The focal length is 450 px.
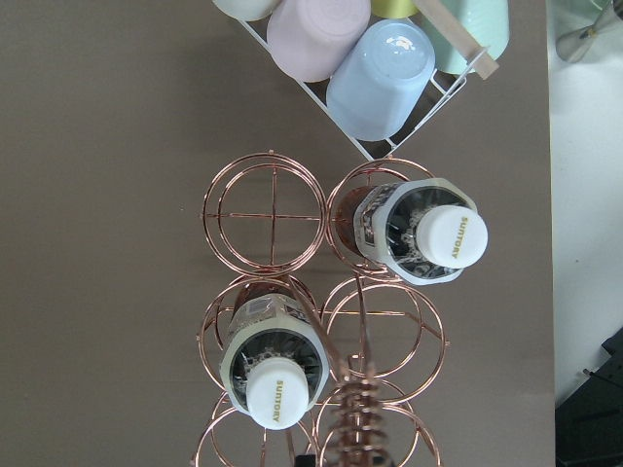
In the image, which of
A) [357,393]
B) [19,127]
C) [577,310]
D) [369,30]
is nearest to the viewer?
[357,393]

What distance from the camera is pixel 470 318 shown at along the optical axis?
1.632 feet

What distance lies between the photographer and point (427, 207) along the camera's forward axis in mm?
277

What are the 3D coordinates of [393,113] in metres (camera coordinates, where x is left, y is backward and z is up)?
(-0.071, -0.392, 0.106)

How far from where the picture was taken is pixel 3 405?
19.11 inches

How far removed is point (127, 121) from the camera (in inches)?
19.37

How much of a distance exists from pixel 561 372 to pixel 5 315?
0.68 metres

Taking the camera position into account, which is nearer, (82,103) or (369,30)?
(369,30)

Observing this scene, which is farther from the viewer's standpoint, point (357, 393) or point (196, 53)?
point (196, 53)

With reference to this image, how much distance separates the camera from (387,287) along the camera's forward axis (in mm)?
497

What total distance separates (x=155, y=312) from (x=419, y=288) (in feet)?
0.94

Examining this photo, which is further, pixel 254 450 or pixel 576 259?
pixel 576 259

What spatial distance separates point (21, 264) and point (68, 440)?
19.7 cm

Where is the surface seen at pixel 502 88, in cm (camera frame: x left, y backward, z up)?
(-21.1, -50.1, 16.4)

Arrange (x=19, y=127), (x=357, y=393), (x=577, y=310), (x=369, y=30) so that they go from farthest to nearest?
(x=577, y=310)
(x=19, y=127)
(x=369, y=30)
(x=357, y=393)

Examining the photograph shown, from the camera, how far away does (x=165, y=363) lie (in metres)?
0.49

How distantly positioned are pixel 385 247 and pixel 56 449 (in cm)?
43.7

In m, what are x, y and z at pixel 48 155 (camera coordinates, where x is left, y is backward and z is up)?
(0.285, -0.489, 0.088)

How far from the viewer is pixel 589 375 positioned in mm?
587

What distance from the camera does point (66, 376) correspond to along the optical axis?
19.19 inches

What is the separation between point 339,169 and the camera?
1.631ft

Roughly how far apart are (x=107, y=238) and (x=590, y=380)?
2.008ft

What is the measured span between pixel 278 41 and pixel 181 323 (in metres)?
0.30
